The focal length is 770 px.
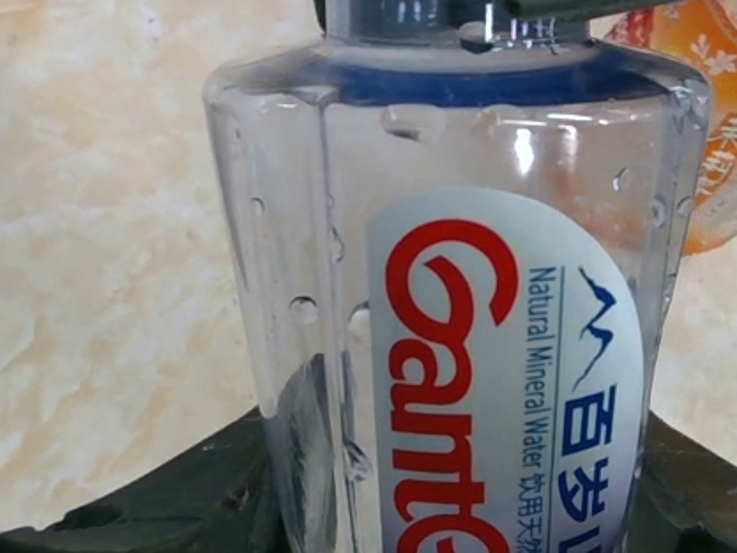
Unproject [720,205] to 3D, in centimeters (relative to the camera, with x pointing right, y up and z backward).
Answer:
(16.5, 3.3, -34.2)

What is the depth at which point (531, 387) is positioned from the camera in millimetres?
70

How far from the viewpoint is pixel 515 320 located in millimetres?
67

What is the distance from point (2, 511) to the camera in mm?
316

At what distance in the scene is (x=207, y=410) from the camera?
1.122 feet

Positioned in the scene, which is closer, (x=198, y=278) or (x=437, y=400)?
(x=437, y=400)

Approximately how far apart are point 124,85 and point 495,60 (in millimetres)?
361

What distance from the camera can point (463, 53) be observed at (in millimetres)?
68

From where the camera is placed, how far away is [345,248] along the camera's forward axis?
70mm

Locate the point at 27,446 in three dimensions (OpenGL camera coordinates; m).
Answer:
(-0.137, -0.069, -0.326)

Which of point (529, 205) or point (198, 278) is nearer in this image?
point (529, 205)

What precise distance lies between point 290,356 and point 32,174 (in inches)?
12.97

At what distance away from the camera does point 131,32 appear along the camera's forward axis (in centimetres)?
40.7

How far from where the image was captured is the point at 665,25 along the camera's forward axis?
11.67 inches

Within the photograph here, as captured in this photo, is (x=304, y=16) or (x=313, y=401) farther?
(x=304, y=16)

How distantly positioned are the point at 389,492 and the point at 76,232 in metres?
0.32

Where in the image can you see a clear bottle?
(472,387)
